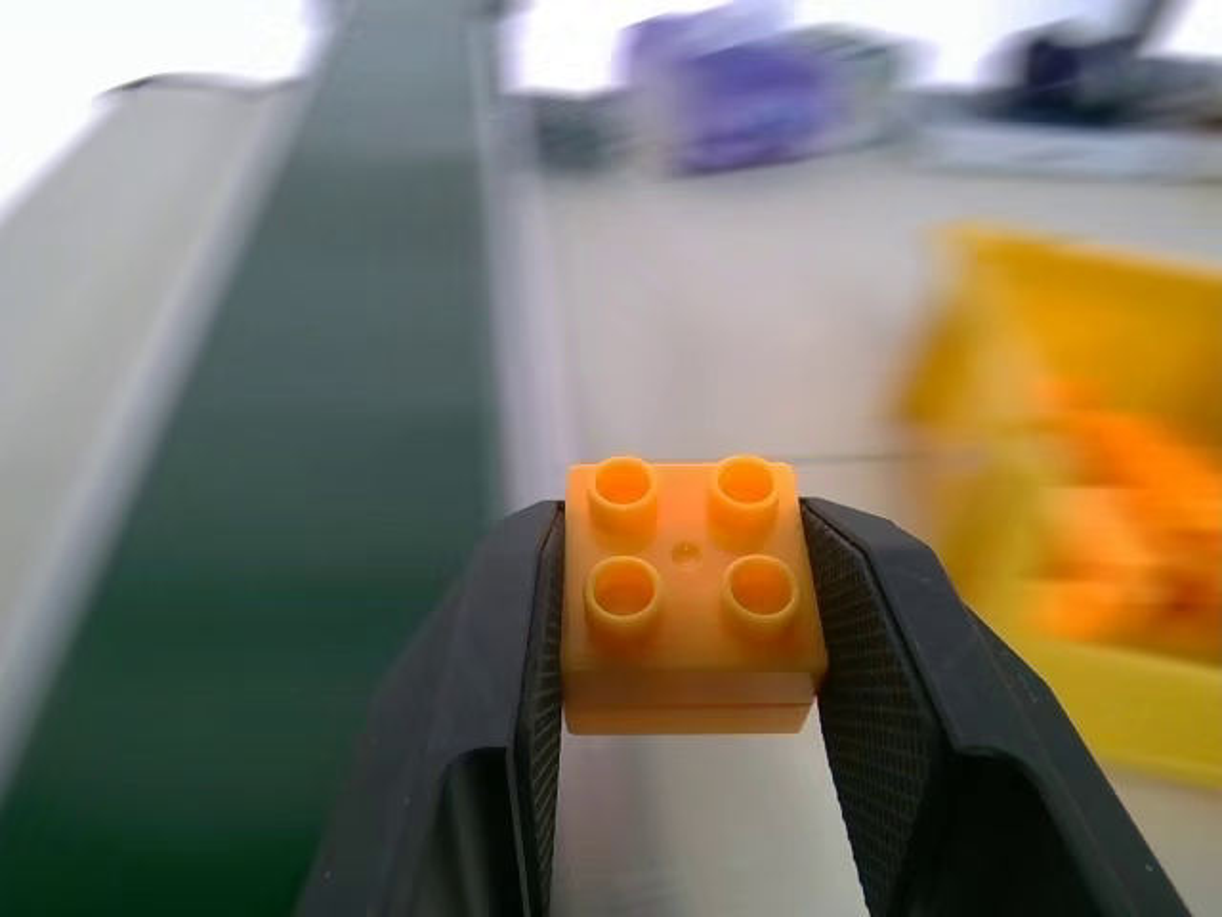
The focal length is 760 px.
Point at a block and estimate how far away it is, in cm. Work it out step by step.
Position in the image: (694, 598)
Endpoints: (692, 465), (694, 733)
Span in the image = √((694 - 692)² + (733 - 465)²) = 268 px
Physical span ≈ 3.5 cm
Depth = focal length · physical span / span in the image = 760 · 3.5 / 268 = 9.9 cm
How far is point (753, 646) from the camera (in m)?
0.088
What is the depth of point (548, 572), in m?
0.083
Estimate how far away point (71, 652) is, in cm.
12.1
